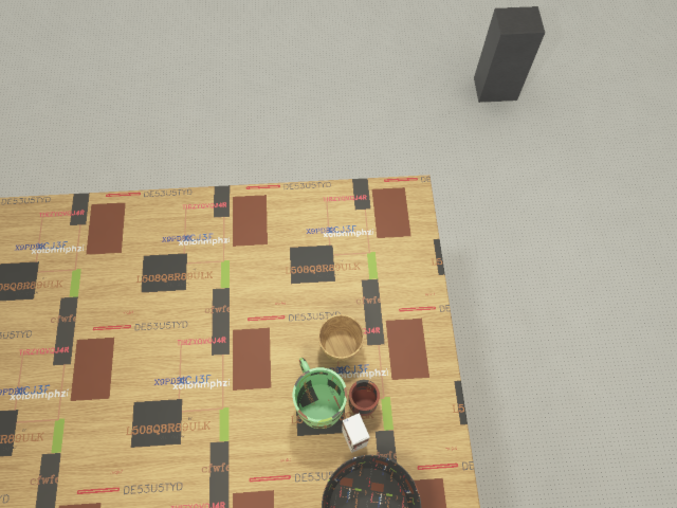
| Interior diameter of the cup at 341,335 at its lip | 0.072 meters |
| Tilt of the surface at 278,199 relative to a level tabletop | 0° |
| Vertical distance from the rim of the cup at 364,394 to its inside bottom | 0.040 meters |
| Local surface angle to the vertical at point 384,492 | 90° |
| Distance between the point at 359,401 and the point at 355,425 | 0.099 meters |
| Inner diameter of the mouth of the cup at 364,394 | 0.042 meters |
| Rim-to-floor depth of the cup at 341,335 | 0.055 meters |
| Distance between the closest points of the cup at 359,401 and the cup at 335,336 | 0.040 meters |
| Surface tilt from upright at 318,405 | 90° |
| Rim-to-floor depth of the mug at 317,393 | 0.080 meters |
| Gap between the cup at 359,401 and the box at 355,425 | 0.014 meters |
